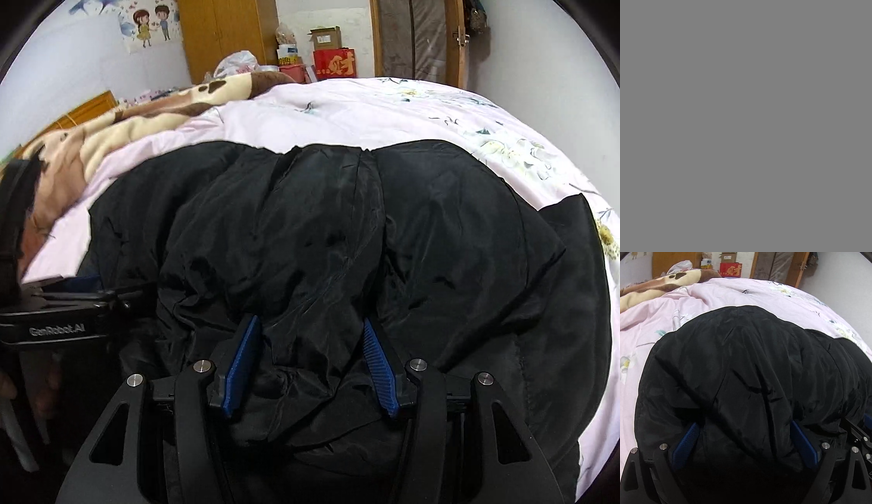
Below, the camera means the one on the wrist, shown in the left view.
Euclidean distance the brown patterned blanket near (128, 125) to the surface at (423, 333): 90.1 centimeters
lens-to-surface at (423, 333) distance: 9.9 centimeters
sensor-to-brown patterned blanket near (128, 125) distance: 51.9 centimeters
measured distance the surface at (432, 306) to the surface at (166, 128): 83.6 centimeters
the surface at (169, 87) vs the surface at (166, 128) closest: The surface at (166, 128)
